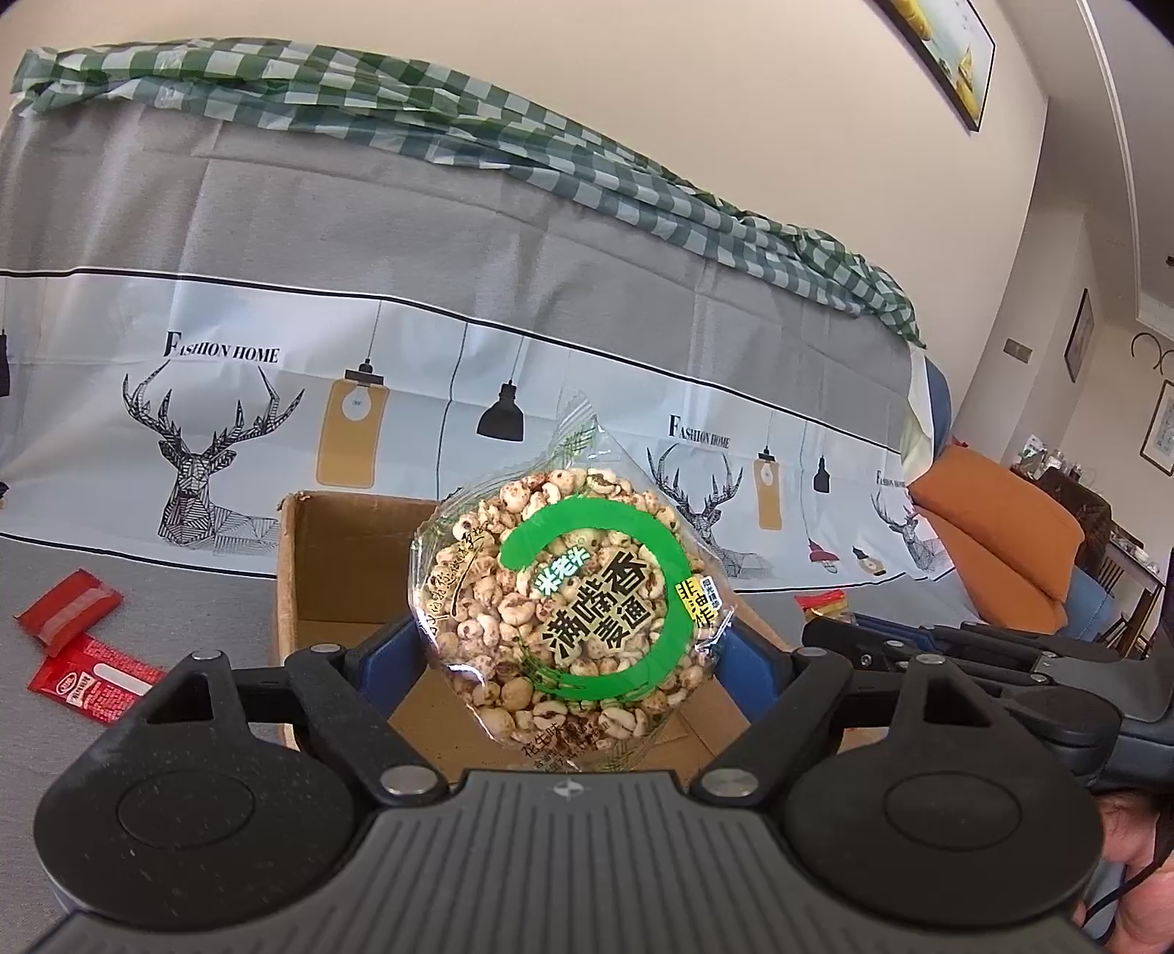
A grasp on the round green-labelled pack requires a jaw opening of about 0.070 m.
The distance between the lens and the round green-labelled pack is 0.125 m.
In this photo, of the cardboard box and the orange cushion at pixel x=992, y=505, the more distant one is the orange cushion.
